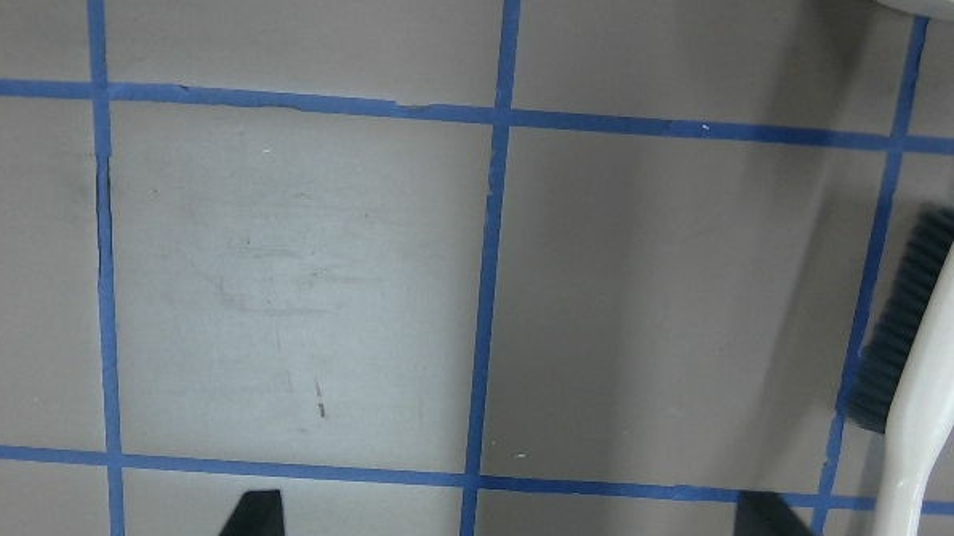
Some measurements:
How far do the fingertips need to slide left or right to match up with the brush seen at <901, 391>? Reply in plain English. Answer: My estimate is 9.4 inches to the right.
Is the brush seen at <901, 391> still farther away than 14 inches along the line the tool tip is pointing? (yes/no) Answer: No
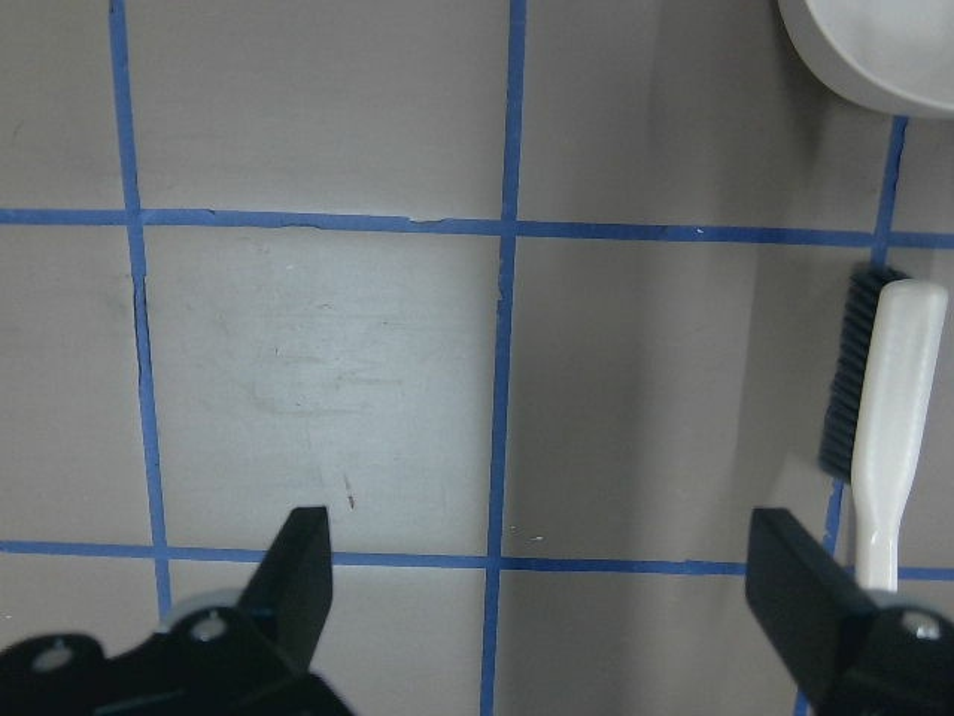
How far do the fingertips need to slide left or right to match up with the brush seen at <875, 416>? Reply in plain English. Answer: My estimate is 8.4 inches to the right.
Is the brush seen at <875, 416> still farther away than 6 inches along the line the tool tip is pointing? (yes/no) Answer: Yes
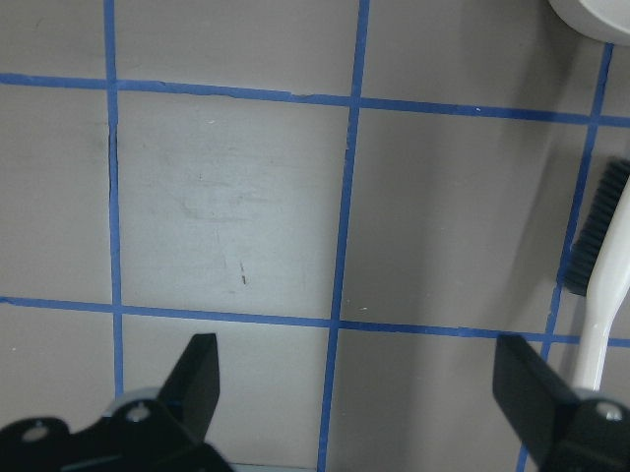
How far do the fingertips need to slide left or right to match up with the brush seen at <598, 269>? Reply in plain English. Answer: My estimate is 9.5 inches to the right.
Is the brush seen at <598, 269> still farther away than 6 inches along the line the tool tip is pointing? (yes/no) Answer: Yes
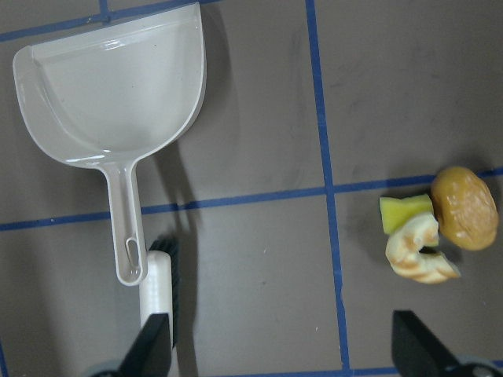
How far do the fingertips need to slide left or right to match up with the dustpan seen at <108, 94>? Reply in plain English. Answer: My estimate is 7.5 inches to the left.
Is the dustpan seen at <108, 94> still farther away than 30 inches along the line the tool tip is pointing? (yes/no) Answer: No
